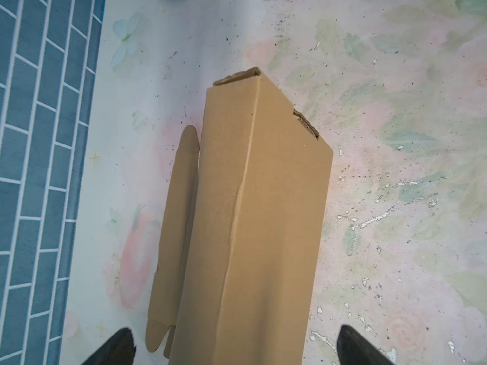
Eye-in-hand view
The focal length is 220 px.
Q: Figure out whether the paper box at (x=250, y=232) lies left or right of the hand.
A: I'd say right.
Q: Estimate the camera's range to the paper box.
A: Estimated at 0.16 metres.
